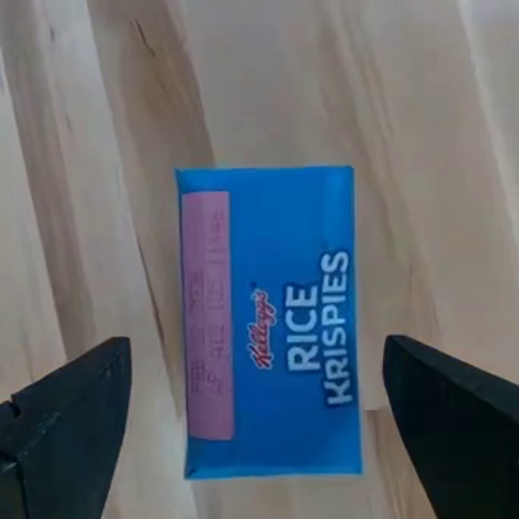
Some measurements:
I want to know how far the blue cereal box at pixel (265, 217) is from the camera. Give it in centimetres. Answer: about 10.9 cm
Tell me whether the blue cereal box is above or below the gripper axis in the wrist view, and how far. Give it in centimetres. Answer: up 2.9 cm
